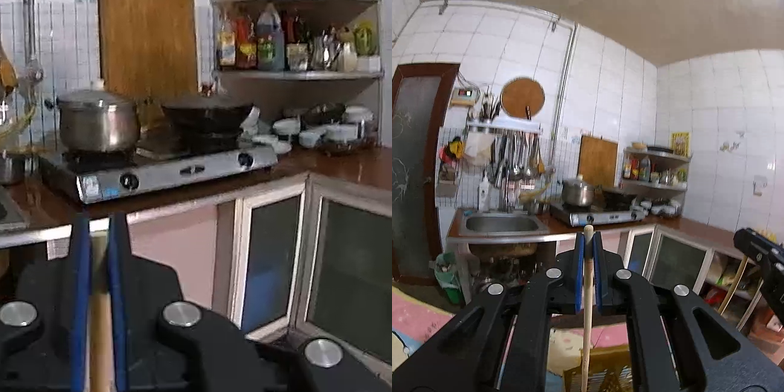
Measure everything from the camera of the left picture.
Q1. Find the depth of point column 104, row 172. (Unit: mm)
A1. 1196mm from the camera.

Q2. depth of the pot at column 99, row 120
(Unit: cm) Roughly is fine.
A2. It's about 125cm away.

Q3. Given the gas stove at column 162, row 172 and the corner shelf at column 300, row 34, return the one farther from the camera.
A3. The corner shelf, by depth.

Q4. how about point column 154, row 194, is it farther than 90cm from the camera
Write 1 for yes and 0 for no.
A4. 1

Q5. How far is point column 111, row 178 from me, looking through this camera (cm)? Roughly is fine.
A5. It's 120cm away.

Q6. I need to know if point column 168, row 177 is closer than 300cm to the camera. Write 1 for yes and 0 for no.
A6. 1

